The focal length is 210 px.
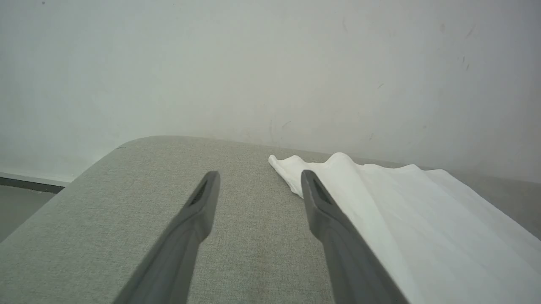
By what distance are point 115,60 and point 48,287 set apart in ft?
1.56

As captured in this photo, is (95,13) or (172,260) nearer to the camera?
(172,260)

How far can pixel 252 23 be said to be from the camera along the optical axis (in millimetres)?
429

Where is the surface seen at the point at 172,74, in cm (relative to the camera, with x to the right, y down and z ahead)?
(-23.1, -17.1, 49.0)

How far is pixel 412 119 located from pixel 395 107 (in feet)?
0.20

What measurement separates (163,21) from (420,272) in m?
0.59

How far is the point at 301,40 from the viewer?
442mm

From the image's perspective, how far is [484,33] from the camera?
414 mm

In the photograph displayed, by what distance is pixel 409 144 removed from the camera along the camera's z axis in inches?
21.92

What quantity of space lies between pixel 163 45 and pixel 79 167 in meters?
0.50

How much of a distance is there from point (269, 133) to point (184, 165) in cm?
27.1

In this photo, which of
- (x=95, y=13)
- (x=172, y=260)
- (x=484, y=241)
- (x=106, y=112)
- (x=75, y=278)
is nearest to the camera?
(x=172, y=260)

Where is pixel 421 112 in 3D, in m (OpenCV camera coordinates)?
(0.384, -0.086, 0.511)

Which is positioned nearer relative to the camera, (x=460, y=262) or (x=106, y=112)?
(x=460, y=262)

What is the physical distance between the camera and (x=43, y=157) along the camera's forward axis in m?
0.61

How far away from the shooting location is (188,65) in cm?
47.8

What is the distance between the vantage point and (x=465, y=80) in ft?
1.53

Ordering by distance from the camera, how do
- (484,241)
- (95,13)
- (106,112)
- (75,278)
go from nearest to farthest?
(75,278) → (484,241) → (95,13) → (106,112)

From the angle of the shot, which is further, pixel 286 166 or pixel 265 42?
pixel 265 42

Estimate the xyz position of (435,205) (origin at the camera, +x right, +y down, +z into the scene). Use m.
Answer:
(0.231, 0.082, 0.280)

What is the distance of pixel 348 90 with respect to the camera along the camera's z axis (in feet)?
1.62

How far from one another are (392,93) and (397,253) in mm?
402

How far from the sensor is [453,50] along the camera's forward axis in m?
0.43
